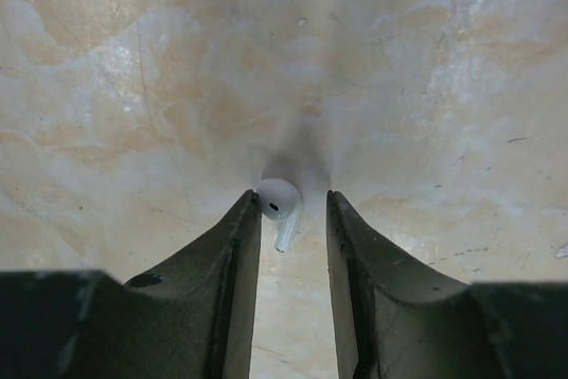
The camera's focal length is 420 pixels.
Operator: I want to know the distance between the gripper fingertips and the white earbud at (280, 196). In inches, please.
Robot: 0.2 in
